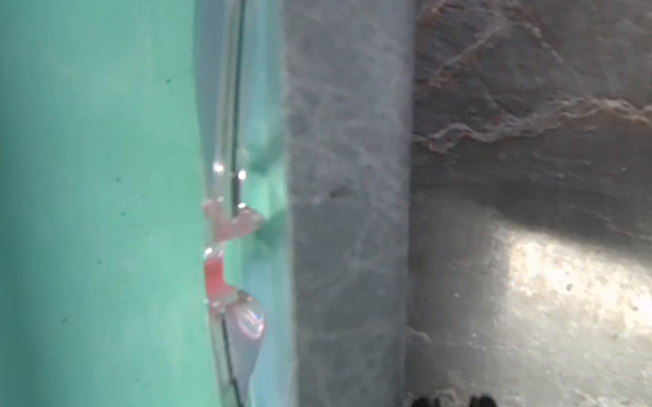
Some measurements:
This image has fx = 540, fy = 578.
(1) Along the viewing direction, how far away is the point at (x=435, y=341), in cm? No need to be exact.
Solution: About 14 centimetres
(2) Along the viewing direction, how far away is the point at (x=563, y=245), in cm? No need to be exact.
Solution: About 12 centimetres
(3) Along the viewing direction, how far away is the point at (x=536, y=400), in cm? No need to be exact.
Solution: About 14 centimetres
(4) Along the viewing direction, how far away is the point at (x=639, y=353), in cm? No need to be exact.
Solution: About 12 centimetres
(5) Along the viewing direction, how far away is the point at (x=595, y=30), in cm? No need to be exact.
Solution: About 10 centimetres
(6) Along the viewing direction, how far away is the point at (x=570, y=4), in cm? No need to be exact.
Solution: About 10 centimetres
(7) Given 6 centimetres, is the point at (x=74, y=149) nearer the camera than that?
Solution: Nope
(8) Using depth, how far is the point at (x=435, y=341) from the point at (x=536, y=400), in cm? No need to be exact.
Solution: About 3 centimetres
